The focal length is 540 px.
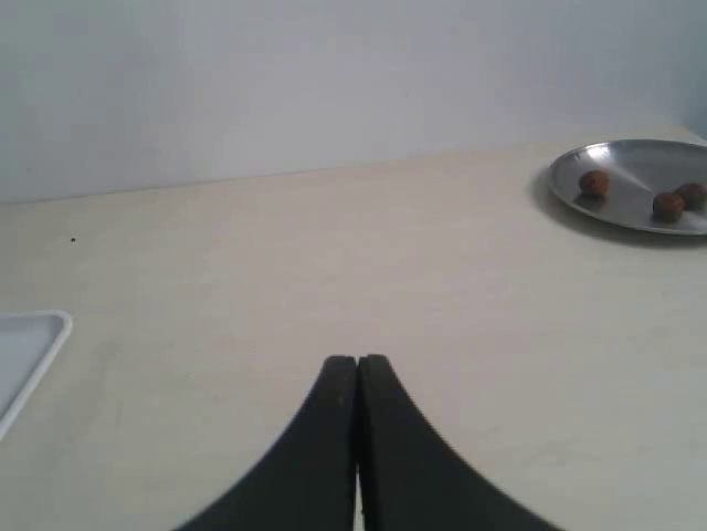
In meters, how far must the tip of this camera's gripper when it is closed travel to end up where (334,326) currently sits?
0.30

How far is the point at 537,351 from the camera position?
38.3cm

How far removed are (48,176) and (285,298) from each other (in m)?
0.40

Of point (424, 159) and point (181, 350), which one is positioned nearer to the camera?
point (181, 350)

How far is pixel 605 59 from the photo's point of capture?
640mm

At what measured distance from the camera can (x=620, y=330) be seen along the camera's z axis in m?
0.39

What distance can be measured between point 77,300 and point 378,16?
16.36 inches

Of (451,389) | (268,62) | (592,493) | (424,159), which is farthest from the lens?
(424,159)

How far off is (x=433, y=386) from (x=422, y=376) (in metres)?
0.01

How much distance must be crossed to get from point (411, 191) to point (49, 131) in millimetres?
426

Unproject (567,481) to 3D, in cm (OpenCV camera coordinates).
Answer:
(11.7, 12.9, 29.8)

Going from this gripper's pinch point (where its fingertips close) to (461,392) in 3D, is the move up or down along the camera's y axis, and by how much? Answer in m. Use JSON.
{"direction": "down", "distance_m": 0.063}

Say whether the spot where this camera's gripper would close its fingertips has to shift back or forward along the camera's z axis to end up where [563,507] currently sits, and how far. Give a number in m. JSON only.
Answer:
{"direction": "forward", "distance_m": 0.167}

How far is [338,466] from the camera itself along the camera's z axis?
0.07m

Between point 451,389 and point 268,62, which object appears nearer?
point 451,389

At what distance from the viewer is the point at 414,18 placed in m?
0.60

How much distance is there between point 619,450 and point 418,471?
290 mm

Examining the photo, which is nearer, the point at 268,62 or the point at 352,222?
the point at 352,222

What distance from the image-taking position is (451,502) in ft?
0.21

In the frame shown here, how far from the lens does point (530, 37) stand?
2.033ft

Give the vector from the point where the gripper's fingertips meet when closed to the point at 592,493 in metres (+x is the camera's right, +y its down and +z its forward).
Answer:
(0.126, 0.098, 0.171)

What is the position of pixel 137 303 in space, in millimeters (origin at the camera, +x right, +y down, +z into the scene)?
(-182, 51, 466)

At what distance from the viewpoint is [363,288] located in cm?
46.1

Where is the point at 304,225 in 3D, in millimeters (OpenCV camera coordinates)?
(-49, -20, 562)

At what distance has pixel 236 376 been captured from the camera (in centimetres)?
38.6

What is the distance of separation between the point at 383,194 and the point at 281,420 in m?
0.32

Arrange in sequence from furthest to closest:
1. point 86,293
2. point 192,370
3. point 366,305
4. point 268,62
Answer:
1. point 268,62
2. point 86,293
3. point 366,305
4. point 192,370
